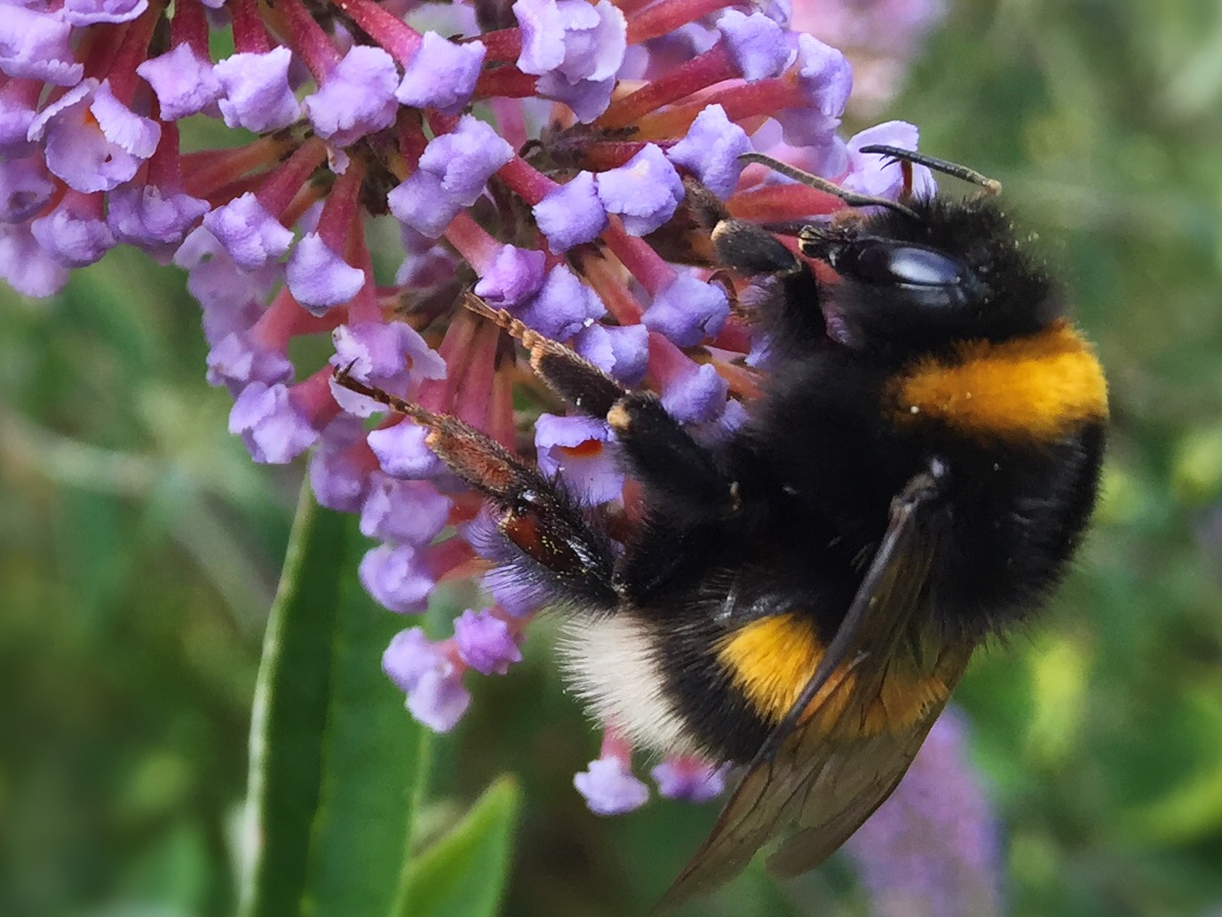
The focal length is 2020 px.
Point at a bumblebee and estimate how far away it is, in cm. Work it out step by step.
Position in the image: (815, 509)
Edges: (663, 902), (1011, 230)
Span in pixels = sqrt((1011 - 663)^2 + (902 - 230)^2) = 757 px
Actual span: about 2.3 cm
Distance from the camera = focal length * actual span / span in pixels = 2020 * 2.3 / 757 = 6.1 cm
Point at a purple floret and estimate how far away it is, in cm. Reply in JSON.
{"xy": [355, 97], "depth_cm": 5.4}
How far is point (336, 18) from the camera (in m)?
0.058
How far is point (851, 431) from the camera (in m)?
0.061
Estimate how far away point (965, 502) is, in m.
0.060
